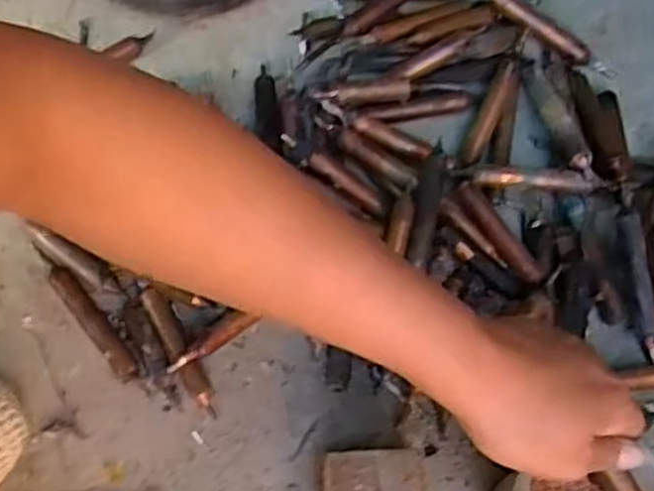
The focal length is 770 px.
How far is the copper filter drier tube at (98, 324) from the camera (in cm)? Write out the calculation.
Endpoints: (53, 265), (134, 379)
Physical size ≈ 11.0 cm
Apparent size = √((134 − 53)² + (379 − 265)²) = 140 px
Depth = focal length × physical size ÷ apparent size = 770 × 11.0 ÷ 140 = 60.5 cm
